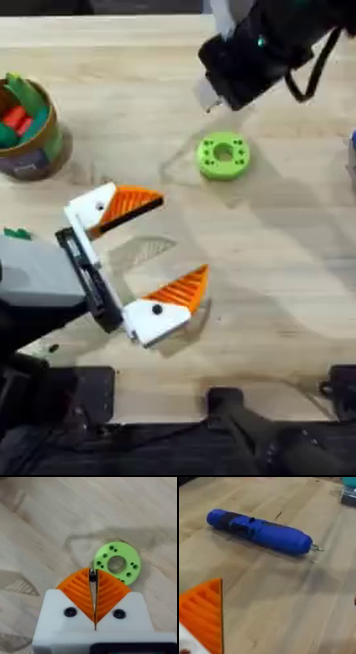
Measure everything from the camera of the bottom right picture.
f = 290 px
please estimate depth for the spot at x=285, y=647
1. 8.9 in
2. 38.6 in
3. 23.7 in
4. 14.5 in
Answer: 4
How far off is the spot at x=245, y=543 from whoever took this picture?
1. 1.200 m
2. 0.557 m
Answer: 2
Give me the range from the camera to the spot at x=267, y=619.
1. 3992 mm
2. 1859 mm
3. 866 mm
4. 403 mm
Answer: 4
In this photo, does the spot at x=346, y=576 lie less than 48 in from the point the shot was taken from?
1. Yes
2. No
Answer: 1
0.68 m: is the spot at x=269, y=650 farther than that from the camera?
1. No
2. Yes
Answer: 1
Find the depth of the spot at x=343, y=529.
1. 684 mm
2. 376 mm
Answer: 1
